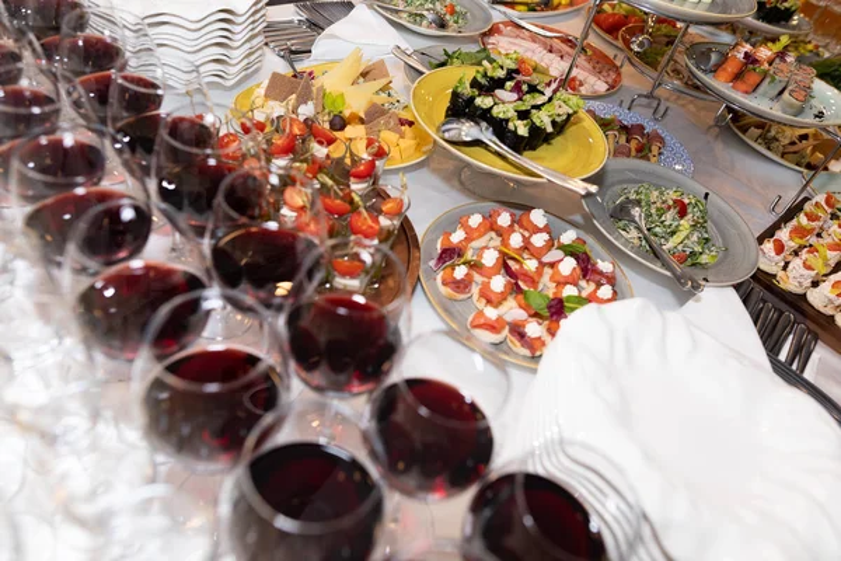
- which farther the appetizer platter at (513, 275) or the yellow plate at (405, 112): The yellow plate.
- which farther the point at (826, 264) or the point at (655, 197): The point at (826, 264).
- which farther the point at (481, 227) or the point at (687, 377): The point at (481, 227).
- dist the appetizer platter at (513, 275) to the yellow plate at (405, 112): 35.2 cm.
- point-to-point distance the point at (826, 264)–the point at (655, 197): 42.4 cm.
